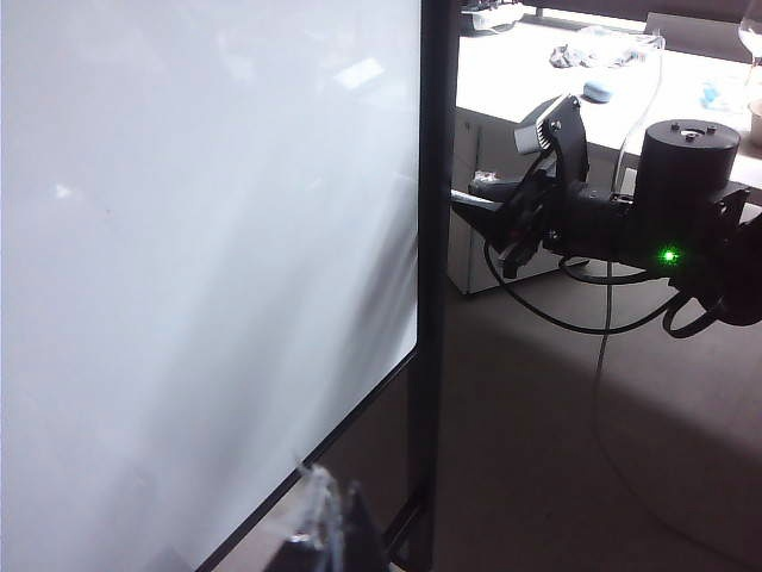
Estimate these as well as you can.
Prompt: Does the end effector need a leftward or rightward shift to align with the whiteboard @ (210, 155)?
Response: left

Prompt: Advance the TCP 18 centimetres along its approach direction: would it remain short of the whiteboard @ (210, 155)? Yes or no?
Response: yes

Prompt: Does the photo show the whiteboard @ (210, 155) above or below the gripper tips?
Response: above

